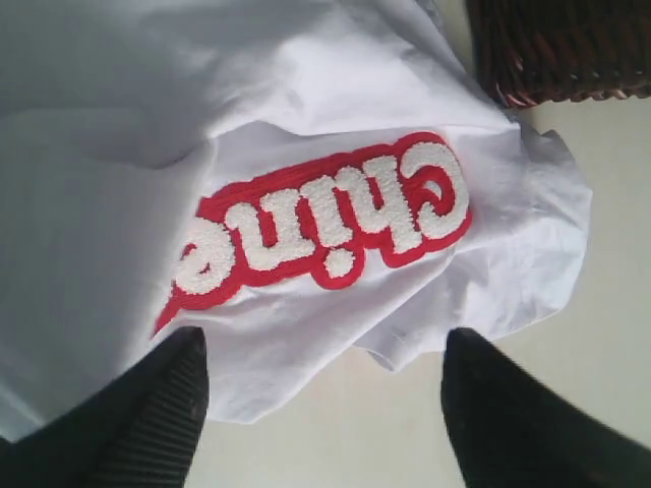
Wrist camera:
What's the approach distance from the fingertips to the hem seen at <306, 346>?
17.1 cm.
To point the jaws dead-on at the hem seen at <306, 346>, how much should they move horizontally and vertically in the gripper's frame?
Left 1.1 cm, then down 11.1 cm.
